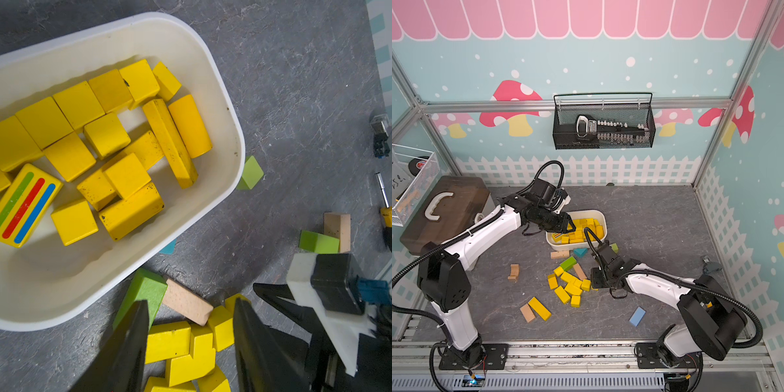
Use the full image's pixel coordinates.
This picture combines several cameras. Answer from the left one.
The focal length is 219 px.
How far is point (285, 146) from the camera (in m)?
0.339
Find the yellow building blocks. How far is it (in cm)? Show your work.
Position in the image: (76, 101)
Edges: (63, 113), (95, 95)
Size in pixels = √((95 - 63)² + (113 - 95)²) = 37 px
Actual size ≈ 3.0 cm
Distance from the camera = focal length · actual size / size in pixels = 219 · 3.0 / 37 = 17.8 cm
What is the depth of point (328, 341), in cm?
20.2
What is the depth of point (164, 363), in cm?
25.6
